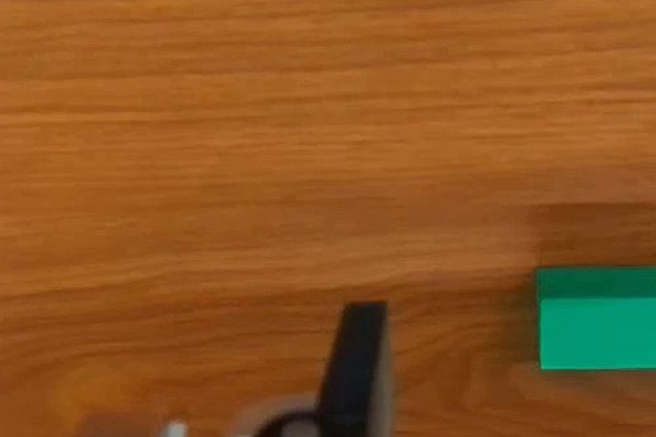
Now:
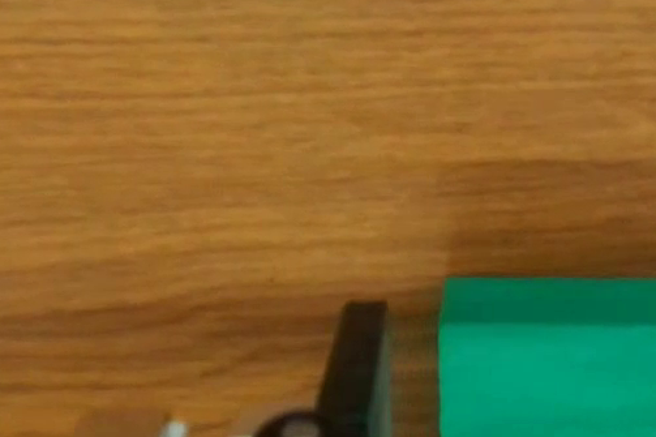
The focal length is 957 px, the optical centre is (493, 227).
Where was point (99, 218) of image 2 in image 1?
[346, 239]
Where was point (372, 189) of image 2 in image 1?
[503, 220]
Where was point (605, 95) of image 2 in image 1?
[637, 167]
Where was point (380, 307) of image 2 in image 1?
on the gripper
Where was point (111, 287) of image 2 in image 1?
[351, 277]
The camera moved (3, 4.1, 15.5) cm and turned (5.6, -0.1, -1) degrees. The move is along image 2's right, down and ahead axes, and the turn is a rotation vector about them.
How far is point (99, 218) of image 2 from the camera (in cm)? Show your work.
Same point in image 1: (346, 239)
Lens distortion: small
Without the rotation = (346, 239) rotated by (-5.6, 0.1, 1) degrees = (346, 330)
Shift in x = 346 − 99 = 247 px
Pixels from centre = 346 − 493 = -147 px
Depth = (focal length × move right − pixels from centre × move ahead) ÷ shift = (957 × 3 − (-147) × 15.5) ÷ 247 = (2871 − (-2278.5)) ÷ 247 = 5149.5 ÷ 247 = 20.8 cm
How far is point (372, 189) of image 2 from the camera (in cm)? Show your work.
Same point in image 1: (503, 220)
Lens distortion: small
Without the rotation = (503, 220) rotated by (-5.6, 0.1, 1) degrees = (504, 314)
Shift in x = 504 − 372 = 132 px
Pixels from centre = 504 − 493 = 11 px
Depth = (focal length × move right − pixels from centre × move ahead) ÷ shift = (957 × 3 − 11 × 15.5) ÷ 132 = (2871 − 170.5) ÷ 132 = 2700.5 ÷ 132 = 20.5 cm
